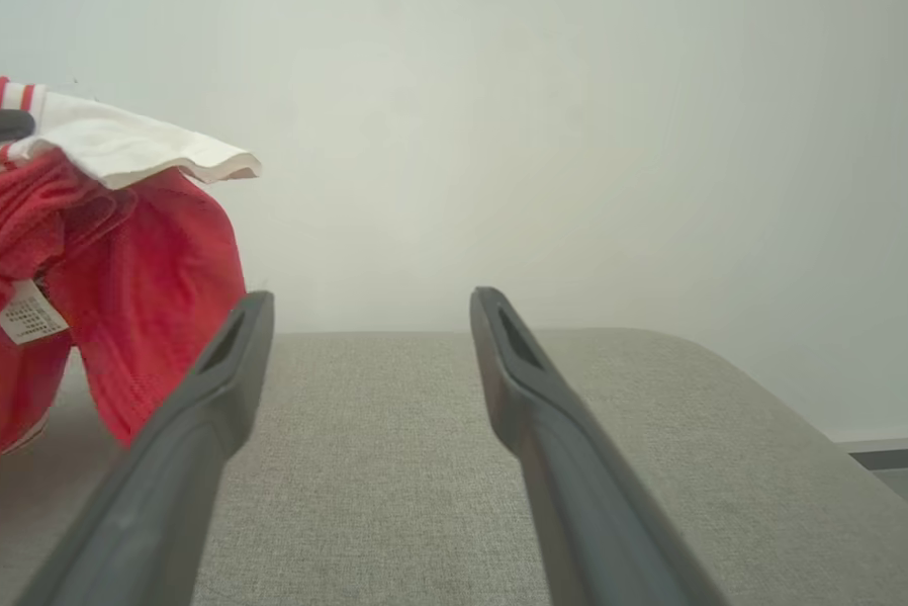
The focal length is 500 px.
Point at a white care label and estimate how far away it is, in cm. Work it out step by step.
Position in the image: (31, 320)
Edges: (7, 333), (47, 300)
Apparent size = sqrt((47 - 7)**2 + (333 - 300)**2) = 52 px
True size ~ 2.3 cm
Distance = focal length * true size / apparent size = 500 * 2.3 / 52 = 22.1 cm
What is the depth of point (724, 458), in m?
0.329
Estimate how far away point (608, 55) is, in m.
0.544
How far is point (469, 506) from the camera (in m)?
0.284
